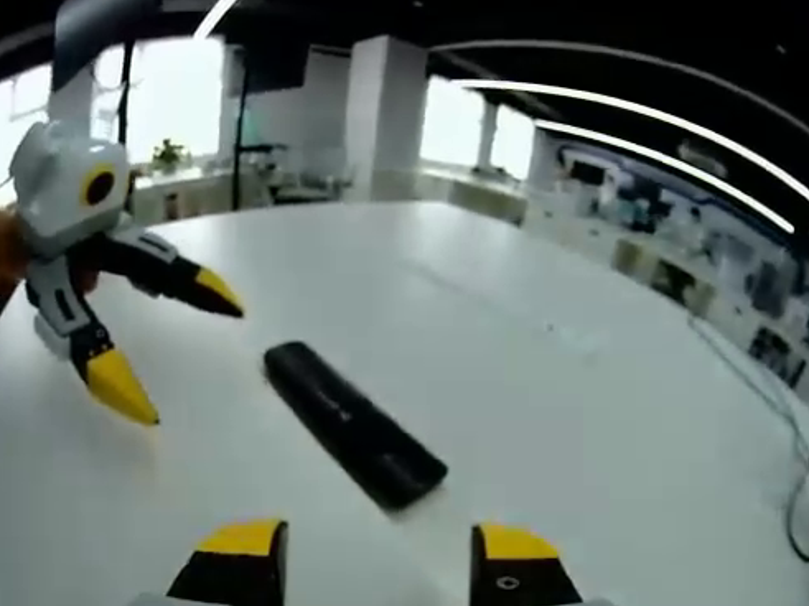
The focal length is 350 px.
Q1. Does the remote control surpass 20 millimetres in width?
A1. Yes

Q2. Let me know the depth of the remote control. Roughly is fine. Spell it out.
A2. Two hundred four millimetres

